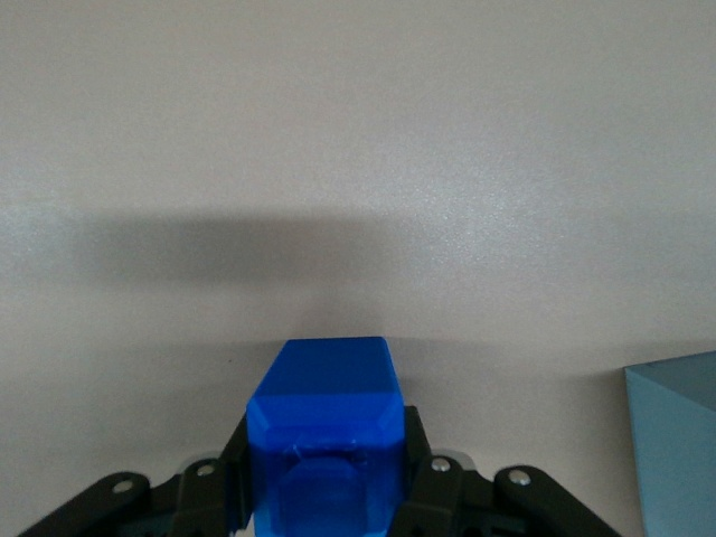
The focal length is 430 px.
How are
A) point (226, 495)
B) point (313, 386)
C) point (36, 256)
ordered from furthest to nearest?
point (36, 256), point (313, 386), point (226, 495)

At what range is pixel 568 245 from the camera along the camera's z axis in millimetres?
193

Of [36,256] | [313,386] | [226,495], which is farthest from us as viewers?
[36,256]

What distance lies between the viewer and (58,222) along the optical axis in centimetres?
18.6

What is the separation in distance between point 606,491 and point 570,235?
4.76 inches

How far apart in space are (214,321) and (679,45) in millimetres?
240

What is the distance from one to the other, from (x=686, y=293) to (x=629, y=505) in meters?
0.102

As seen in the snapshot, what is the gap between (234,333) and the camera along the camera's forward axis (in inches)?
7.54

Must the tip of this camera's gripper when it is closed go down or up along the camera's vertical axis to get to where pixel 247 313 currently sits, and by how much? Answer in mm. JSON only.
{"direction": "up", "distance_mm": 34}

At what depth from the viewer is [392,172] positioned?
0.189m

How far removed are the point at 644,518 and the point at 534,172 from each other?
0.163 m

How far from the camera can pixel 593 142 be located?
0.191 metres

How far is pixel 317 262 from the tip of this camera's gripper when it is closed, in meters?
0.068

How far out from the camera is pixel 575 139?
0.625 ft

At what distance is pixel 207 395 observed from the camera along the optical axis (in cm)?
19.3

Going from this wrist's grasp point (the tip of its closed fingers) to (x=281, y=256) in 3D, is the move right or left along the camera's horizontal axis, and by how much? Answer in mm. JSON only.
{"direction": "left", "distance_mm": 26}

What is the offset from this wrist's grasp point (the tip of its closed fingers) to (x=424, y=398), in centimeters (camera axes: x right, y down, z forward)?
(3.8, 0.6, 4.0)

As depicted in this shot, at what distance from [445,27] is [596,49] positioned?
0.222ft

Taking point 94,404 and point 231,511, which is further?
point 94,404

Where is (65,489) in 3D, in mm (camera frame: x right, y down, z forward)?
(-135, 100, 193)

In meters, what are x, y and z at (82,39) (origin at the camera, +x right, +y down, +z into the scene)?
(-0.120, -0.098, 0.182)

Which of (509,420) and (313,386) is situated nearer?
(313,386)

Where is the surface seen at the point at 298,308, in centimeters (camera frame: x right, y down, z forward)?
(-2.9, 1.7, 19.2)

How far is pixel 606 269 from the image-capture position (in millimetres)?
194

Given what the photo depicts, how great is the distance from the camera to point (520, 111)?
0.189 meters

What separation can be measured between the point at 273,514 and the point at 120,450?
0.385 ft

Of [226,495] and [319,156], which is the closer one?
[226,495]
